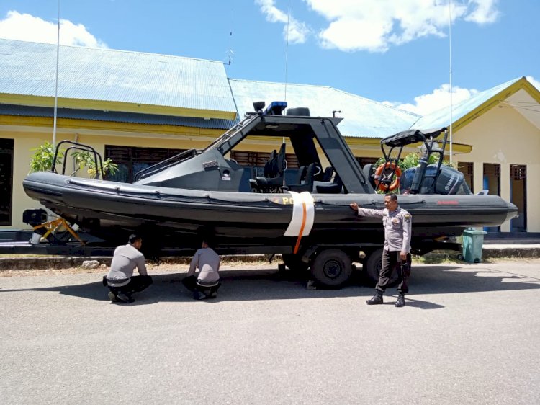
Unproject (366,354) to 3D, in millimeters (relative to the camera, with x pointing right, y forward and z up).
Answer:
(851, 3498, -1338)

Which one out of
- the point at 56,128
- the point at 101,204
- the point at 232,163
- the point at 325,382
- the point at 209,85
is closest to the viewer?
the point at 325,382

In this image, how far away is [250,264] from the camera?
859 centimetres

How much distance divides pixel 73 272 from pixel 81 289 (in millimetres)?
1677

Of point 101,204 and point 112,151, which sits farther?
point 112,151

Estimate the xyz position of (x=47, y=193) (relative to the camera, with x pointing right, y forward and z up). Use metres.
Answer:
(-2.88, 5.17, 0.12)

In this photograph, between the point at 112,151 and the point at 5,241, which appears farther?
the point at 112,151

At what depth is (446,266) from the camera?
881 cm

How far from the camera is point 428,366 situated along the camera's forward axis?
10.7 feet

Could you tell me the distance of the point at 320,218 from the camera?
5758 millimetres

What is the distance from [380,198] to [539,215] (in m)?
11.5

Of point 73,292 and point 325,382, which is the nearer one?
point 325,382

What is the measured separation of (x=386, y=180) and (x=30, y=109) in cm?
874

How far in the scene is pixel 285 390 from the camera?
9.30 ft

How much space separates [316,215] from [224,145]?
173 cm

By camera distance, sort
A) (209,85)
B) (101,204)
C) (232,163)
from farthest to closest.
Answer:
(209,85) > (232,163) > (101,204)

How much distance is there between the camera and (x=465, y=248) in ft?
31.0

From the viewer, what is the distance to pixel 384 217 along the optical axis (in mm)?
5625

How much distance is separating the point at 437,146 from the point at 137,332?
20.8ft

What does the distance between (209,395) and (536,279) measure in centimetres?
692

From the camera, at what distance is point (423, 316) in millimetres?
4723

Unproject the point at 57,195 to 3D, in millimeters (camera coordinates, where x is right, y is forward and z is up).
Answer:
(-2732, 5129, 88)

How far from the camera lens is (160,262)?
818 centimetres
